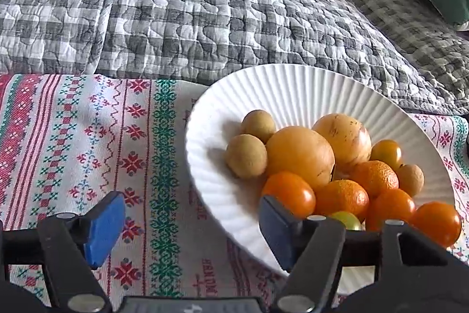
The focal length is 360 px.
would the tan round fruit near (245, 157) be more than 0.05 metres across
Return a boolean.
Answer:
false
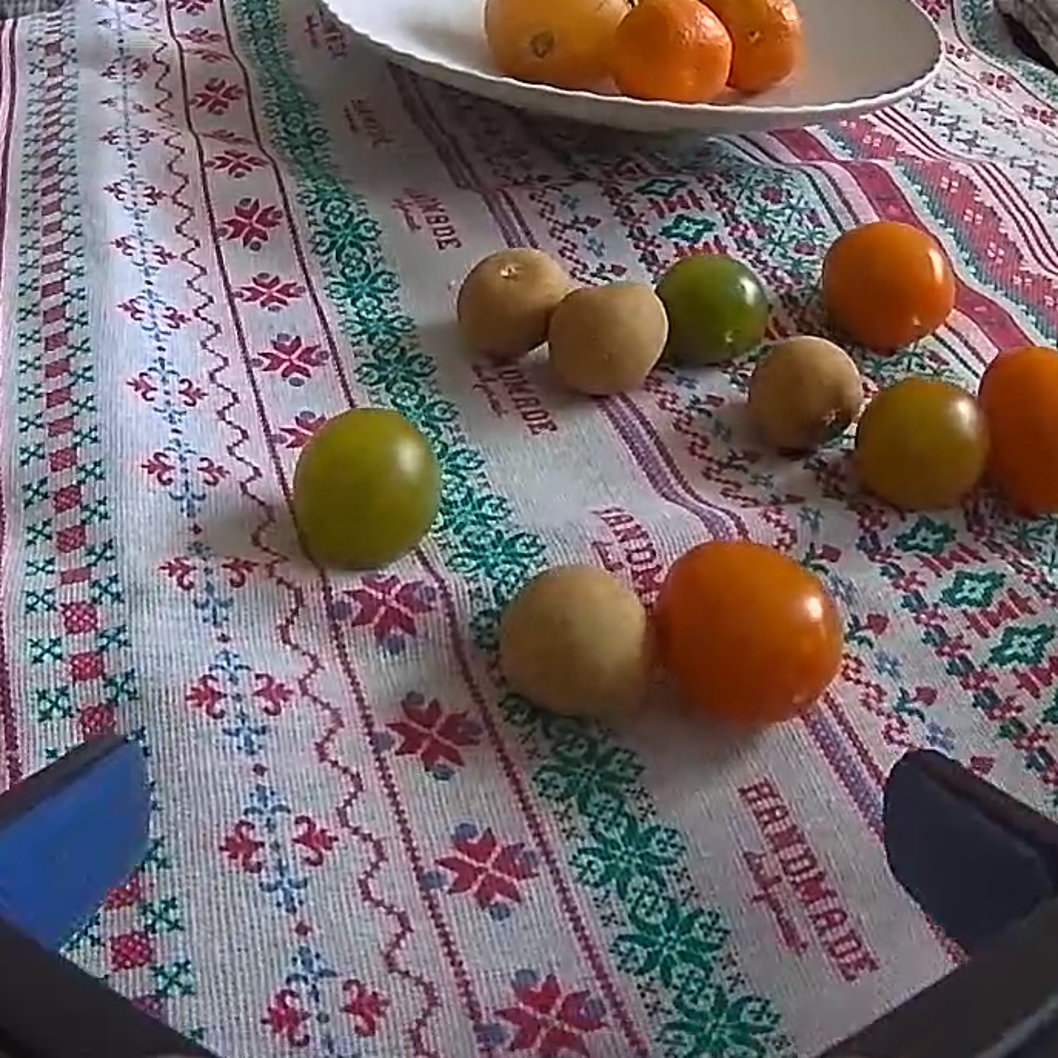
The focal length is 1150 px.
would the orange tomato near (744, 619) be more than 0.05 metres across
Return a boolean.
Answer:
false
